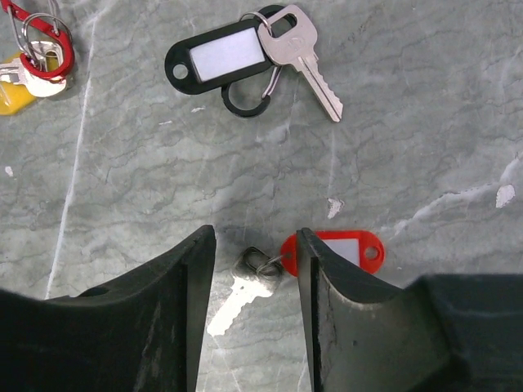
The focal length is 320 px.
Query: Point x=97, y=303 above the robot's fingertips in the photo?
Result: Nope
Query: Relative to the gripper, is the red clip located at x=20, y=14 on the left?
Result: Yep
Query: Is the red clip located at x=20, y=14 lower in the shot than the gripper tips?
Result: Nope
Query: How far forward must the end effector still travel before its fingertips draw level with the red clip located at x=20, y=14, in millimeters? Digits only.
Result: 69
